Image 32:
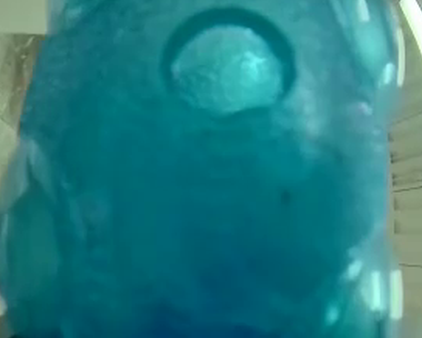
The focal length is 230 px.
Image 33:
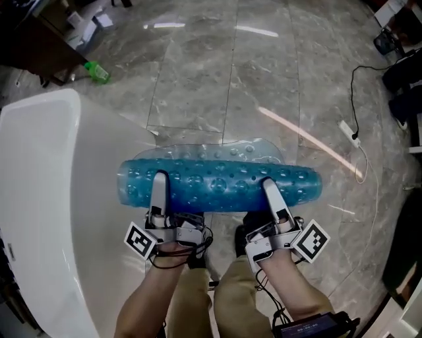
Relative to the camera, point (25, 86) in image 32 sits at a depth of sixty-eight centimetres.
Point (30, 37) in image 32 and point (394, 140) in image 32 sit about two hundred eighty-eight centimetres from each other.
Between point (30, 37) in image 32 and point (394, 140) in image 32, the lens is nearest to point (30, 37) in image 32.
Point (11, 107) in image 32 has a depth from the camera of sixty-two centimetres.
